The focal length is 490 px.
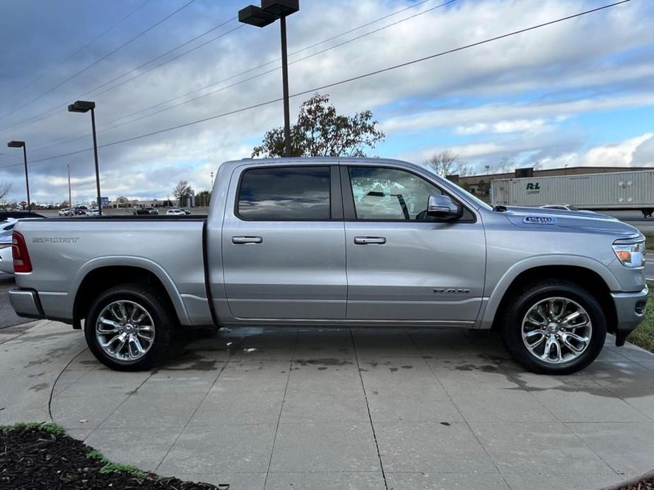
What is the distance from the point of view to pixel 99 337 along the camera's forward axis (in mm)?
4820

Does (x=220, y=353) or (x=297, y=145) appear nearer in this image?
(x=220, y=353)

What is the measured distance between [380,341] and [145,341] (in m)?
2.61

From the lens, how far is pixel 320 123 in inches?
611

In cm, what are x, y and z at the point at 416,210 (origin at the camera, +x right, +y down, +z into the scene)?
(84, -32, 461)

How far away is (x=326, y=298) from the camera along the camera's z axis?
4559 millimetres

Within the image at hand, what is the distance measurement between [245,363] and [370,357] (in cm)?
131

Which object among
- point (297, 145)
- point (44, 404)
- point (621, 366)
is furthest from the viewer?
point (297, 145)

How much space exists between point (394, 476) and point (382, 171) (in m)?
2.74

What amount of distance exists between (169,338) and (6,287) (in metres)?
8.48

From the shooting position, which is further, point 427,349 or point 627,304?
point 427,349

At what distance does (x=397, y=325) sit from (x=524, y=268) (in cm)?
125

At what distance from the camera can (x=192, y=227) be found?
4660 millimetres

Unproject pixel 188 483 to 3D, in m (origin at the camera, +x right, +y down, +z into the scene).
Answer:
(-0.81, 1.40, 2.88)

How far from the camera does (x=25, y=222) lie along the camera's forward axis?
16.1ft

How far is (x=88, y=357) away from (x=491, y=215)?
4.46 meters

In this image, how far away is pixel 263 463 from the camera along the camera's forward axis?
10.2ft

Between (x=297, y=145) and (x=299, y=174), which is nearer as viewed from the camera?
(x=299, y=174)

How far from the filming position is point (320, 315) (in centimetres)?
463

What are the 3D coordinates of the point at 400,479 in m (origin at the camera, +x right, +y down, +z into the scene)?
(0.44, 1.39, 2.91)

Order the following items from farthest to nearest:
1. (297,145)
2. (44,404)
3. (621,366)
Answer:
(297,145)
(621,366)
(44,404)

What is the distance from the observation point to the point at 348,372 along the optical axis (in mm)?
4730

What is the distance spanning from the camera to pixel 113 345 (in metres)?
4.86
